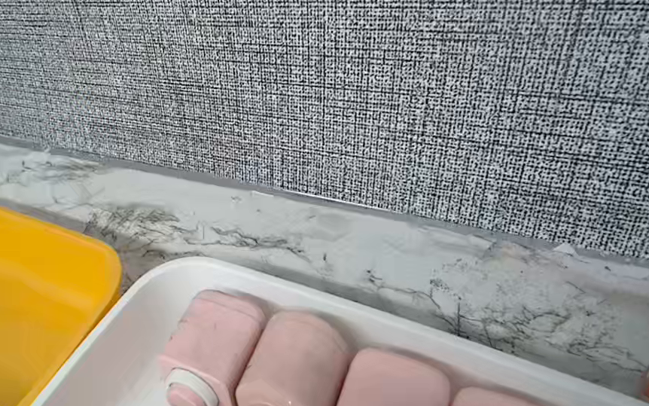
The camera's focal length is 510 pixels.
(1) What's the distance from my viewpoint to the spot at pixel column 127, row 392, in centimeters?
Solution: 36.0 cm
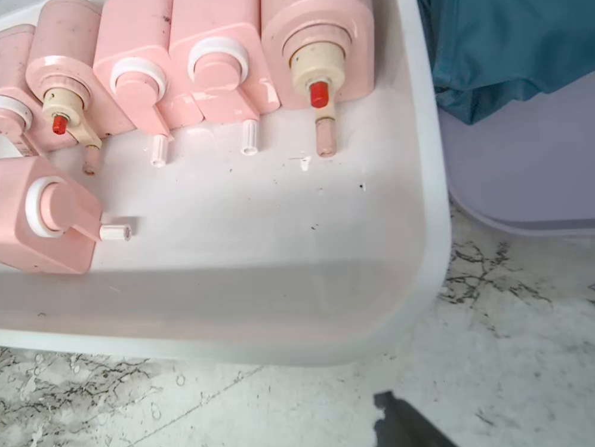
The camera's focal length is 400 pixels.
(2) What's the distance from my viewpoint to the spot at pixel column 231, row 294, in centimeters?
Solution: 24.3 cm
